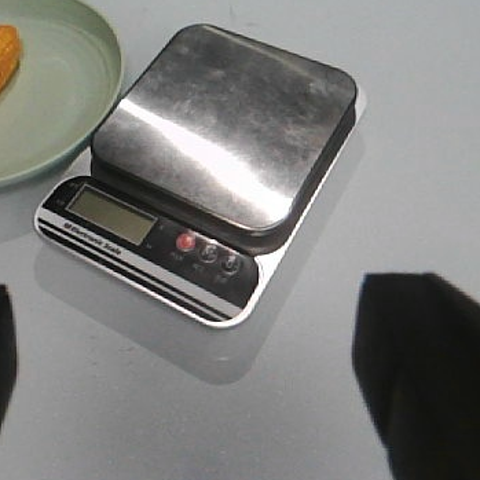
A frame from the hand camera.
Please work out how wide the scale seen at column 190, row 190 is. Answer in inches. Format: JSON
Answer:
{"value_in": 5.5}
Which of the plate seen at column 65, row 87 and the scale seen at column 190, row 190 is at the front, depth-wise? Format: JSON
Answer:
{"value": "scale"}
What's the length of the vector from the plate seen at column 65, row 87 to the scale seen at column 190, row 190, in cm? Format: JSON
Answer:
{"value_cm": 15.4}
